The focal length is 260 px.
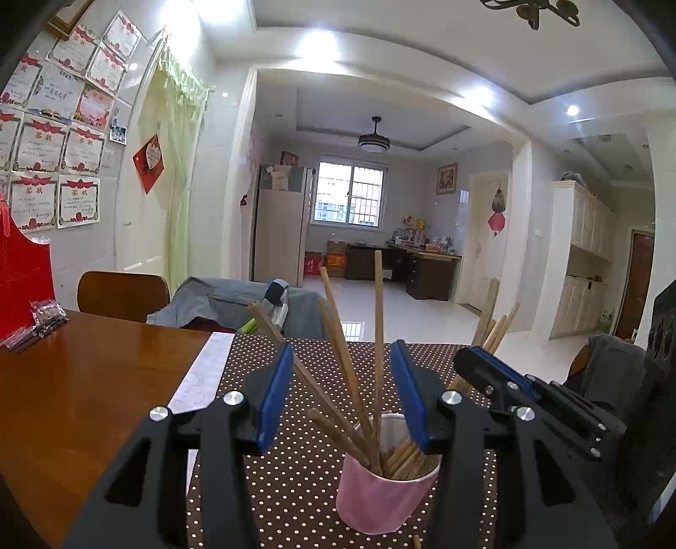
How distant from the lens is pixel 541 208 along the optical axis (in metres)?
2.257

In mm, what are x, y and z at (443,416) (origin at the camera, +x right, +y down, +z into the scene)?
(31, 40, 67)

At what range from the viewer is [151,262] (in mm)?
1488

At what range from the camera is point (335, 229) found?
4.662 m

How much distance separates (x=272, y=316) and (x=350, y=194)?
430.7 cm

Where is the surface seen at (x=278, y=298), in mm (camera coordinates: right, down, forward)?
(-153, 40, 638)

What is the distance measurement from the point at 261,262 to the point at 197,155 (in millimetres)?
1886

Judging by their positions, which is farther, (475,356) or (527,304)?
(527,304)

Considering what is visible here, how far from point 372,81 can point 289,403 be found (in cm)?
247.6

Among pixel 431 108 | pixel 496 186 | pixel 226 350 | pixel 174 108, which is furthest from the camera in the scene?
pixel 496 186

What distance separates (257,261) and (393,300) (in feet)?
6.321

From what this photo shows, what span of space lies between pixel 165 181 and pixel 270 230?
6.279ft

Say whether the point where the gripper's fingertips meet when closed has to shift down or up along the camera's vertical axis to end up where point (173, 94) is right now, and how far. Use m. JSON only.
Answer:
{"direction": "up", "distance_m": 1.219}

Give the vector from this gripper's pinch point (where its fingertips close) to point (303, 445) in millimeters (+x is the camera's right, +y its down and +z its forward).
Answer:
(-44, 162, 138)

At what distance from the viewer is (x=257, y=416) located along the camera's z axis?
0.069m

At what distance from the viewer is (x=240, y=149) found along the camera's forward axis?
182.6 centimetres

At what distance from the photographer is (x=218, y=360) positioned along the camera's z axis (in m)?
0.419

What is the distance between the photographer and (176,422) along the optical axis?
2.41 inches

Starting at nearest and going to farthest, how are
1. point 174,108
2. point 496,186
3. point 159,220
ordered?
1. point 174,108
2. point 159,220
3. point 496,186

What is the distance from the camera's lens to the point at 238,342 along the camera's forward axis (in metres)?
0.498

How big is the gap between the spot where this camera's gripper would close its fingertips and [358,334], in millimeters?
2299

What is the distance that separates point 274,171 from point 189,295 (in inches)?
120.29

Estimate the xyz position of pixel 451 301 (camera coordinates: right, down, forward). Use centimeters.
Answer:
(168.7, 28.2, 368.2)

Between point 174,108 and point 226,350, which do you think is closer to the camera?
point 226,350

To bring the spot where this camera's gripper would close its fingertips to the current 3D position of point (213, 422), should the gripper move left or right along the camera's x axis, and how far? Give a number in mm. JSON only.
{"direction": "left", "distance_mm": 36}

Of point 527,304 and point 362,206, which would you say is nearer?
point 527,304

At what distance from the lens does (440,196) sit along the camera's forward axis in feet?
13.656
